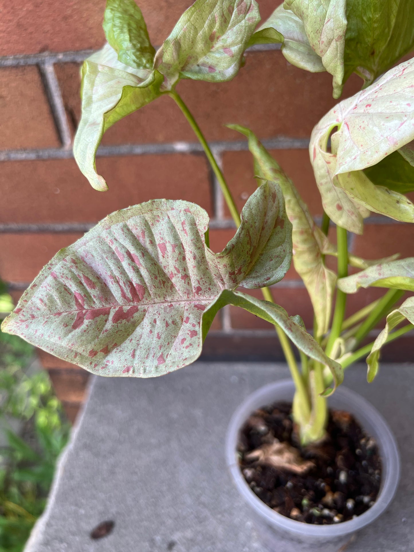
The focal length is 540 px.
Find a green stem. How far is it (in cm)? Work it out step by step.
Location: (237, 221)
Edge pixels: (173, 90), (309, 410)
Span in the image = sqrt((309 - 173)^2 + (410 - 90)^2) = 348 px
Actual span: about 18.6 cm
Distance = focal length * actual span / span in the image = 540 * 18.6 / 348 = 28.9 cm
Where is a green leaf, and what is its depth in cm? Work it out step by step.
Location: (300, 234)
Edge pixels: (241, 126), (327, 330)
Span in the image = sqrt((327 - 241)^2 + (330 - 126)^2) = 221 px
Actual span: about 11.0 cm
Distance = focal length * actual span / span in the image = 540 * 11.0 / 221 = 26.9 cm
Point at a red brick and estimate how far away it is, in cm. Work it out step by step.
Location: (225, 104)
Edge pixels: (70, 115), (359, 86)
Span in the image = sqrt((359 - 70)^2 + (115 - 86)^2) = 290 px
Actual span: about 18.8 cm
Distance = focal length * actual span / span in the image = 540 * 18.8 / 290 = 35.0 cm
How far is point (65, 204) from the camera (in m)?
0.404
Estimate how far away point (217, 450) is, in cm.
40.9
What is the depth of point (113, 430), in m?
0.428
